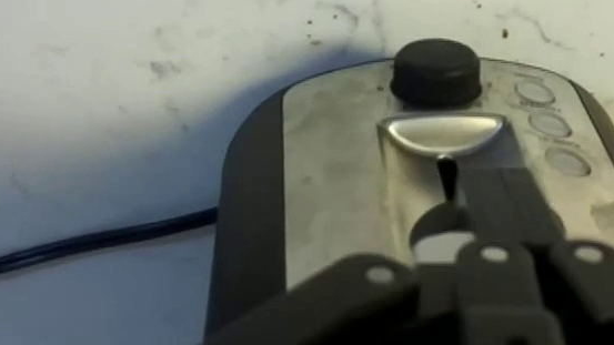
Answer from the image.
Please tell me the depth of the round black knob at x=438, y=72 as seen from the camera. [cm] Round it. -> 25cm
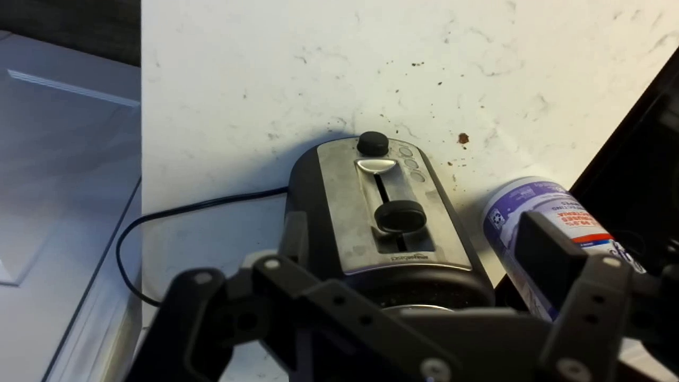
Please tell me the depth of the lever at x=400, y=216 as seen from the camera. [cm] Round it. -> 28cm
